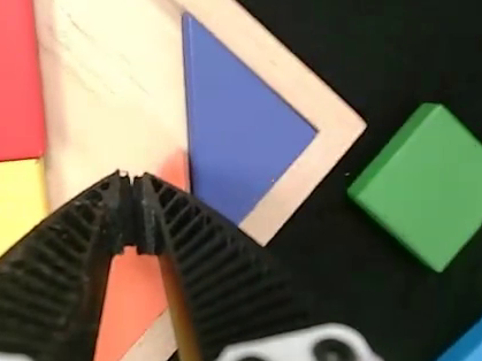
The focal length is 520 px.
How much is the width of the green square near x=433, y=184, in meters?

0.036 m

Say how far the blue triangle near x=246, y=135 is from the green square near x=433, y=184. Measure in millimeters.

56 mm

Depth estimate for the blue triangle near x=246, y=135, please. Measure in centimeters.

14.1 cm

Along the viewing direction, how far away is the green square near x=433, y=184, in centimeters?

14.8 cm

